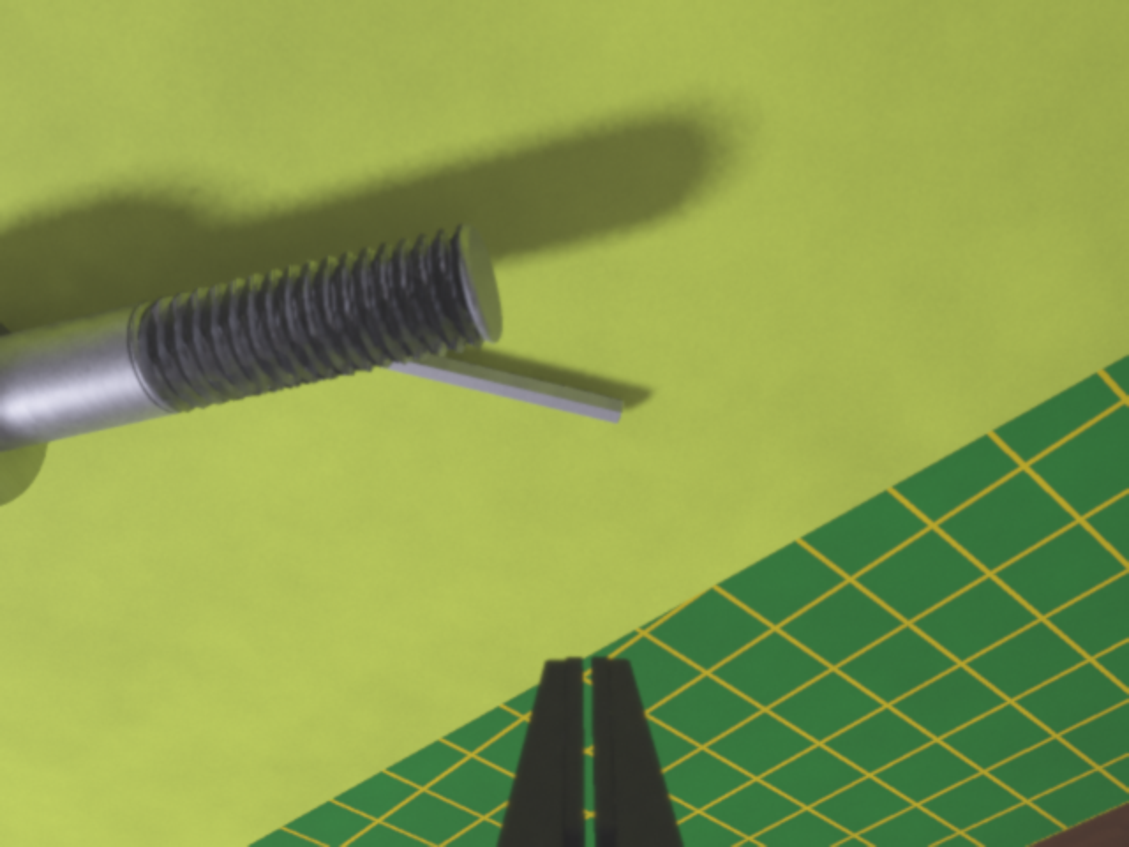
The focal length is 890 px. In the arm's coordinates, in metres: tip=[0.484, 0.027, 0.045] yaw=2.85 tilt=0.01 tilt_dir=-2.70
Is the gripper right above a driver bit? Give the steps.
Driver bit: at (514, 387)
Going straight down, the gripper lands at: (579, 359)
Gap right in the image: about -0.013 m
Gap up in the image: about -0.003 m
Image right, in the arm's axes = (cos(yaw), sin(yaw)) = (cos(2.85), sin(2.85)) = (-0.958, 0.287)
Image up, in the arm's axes = (-sin(yaw), cos(yaw)) = (-0.287, -0.958)
Move = gap right * image right + gap up * image up = -0.013 * (-0.958, 0.287) + (-0.003) * (-0.287, -0.958) = (0.013, -0.001) m
New position = tip + move = (0.484, 0.027) + (0.013, -0.001) = (0.497, 0.026) m
Length of the move = sqrt(0.013^2 + (-0.001)^2) = 0.013 m
Lined up (within 0.02 m)? 0.013 < 0.02, so yes
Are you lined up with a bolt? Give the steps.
Bolt: at (240, 341)
Going straight down, the gripper lands at: (579, 359)
Gap right in the image: about -0.053 m
Gap up in the image: about 0.022 m
Image right, in the arm's axes = (cos(yaw), sin(yaw)) = (cos(2.85), sin(2.85)) = (-0.958, 0.287)
Image up, in the arm's axes = (-sin(yaw), cos(yaw)) = (-0.287, -0.958)
Move = gap right * image right + gap up * image up = -0.053 * (-0.958, 0.287) + 0.022 * (-0.287, -0.958) = (0.044, -0.036) m
New position = tip + move = (0.484, 0.027) + (0.044, -0.036) = (0.528, -0.009) m
Length of the move = sqrt(0.044^2 + (-0.036)^2) = 0.057 m
Lined up (within 0.02 m)? 0.057 >= 0.02, so no
